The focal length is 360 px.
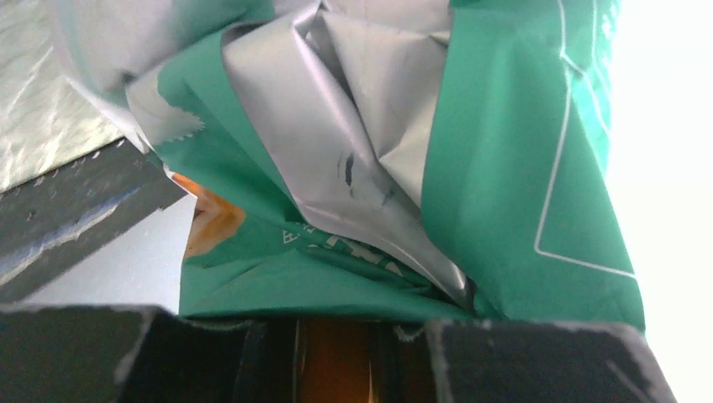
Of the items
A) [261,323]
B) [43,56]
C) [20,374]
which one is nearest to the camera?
[20,374]

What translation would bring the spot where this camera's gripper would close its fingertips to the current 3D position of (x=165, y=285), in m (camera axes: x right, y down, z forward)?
(-0.275, 0.104, 0.383)

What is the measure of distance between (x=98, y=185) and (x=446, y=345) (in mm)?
335

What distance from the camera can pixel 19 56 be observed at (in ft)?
0.612

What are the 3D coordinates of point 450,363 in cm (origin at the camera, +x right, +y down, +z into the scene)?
(0.8, 1.4, 3.2)

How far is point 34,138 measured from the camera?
22.0cm

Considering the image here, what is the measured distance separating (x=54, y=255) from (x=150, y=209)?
0.312 ft

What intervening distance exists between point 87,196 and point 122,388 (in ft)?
1.049

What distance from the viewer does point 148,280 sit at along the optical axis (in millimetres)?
471

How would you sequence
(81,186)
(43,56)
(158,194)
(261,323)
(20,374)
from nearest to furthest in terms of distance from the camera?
(20,374), (261,323), (43,56), (81,186), (158,194)

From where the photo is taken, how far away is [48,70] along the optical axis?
0.202 metres

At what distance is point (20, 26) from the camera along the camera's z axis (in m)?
0.179

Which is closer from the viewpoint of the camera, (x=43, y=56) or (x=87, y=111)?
(x=43, y=56)

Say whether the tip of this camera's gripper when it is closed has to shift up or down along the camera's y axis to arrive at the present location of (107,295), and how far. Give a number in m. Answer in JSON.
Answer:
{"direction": "down", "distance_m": 0.085}

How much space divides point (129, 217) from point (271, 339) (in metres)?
0.343

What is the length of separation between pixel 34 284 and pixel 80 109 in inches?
6.36

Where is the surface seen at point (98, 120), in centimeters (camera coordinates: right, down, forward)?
(-18.1, -5.9, 25.2)

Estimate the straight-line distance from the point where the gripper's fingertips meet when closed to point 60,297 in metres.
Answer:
0.333

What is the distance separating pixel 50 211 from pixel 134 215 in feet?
0.295

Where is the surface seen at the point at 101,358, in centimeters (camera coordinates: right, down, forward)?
(-2.2, 1.4, 3.2)

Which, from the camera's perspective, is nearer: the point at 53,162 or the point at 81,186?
the point at 53,162

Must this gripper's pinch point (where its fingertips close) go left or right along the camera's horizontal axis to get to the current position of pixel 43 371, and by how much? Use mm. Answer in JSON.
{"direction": "left", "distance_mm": 21}

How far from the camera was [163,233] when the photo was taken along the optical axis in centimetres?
42.9

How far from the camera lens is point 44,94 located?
0.688ft

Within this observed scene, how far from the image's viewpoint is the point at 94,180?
0.282 m

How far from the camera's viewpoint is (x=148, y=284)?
1.568ft
